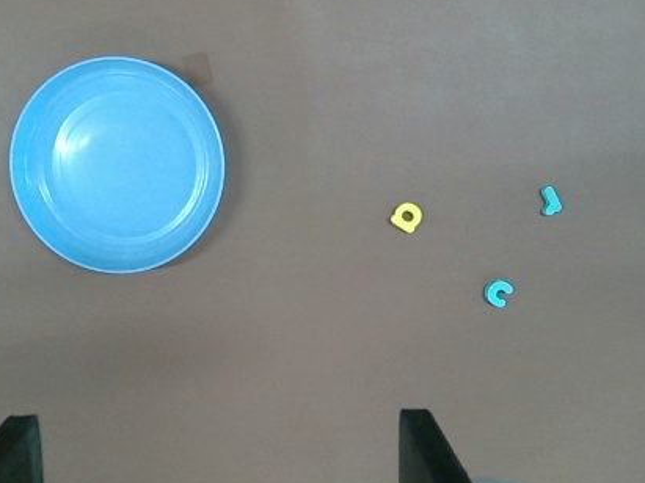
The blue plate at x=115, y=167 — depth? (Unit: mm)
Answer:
575
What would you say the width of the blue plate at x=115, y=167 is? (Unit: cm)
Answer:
19.8
